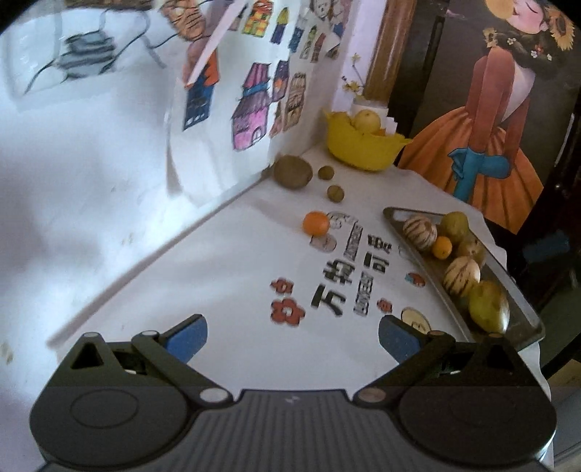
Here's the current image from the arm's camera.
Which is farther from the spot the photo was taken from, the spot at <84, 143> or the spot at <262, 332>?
the spot at <262, 332>
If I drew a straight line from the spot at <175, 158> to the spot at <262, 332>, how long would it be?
167 mm
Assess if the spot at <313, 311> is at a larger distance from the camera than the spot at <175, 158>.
yes
